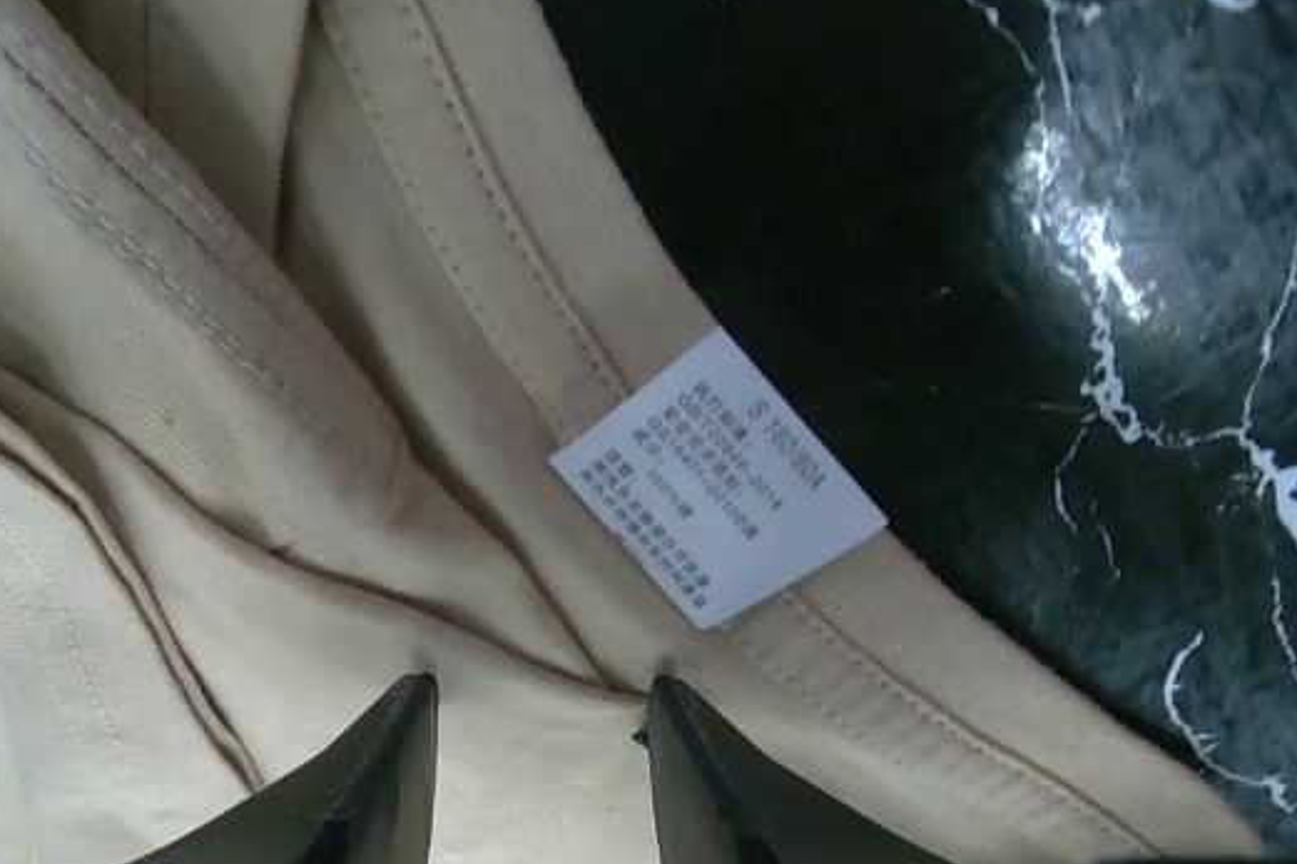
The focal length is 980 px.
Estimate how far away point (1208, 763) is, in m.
0.134
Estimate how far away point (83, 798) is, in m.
0.173
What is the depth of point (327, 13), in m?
0.102
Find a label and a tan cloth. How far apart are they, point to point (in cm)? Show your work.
Label: pixel (705, 476), depth ≈ 12.2 cm
Tan cloth: pixel (185, 367), depth ≈ 12.1 cm
Difference in the image plane ≈ 6.6 cm
Depth difference = 12.2 - 12.1 = 0.1 cm
Distance = sqrt(difference in the image plane^2 + depth difference^2) = sqrt(6.6^2 + 0.1^2) = 6.6 cm
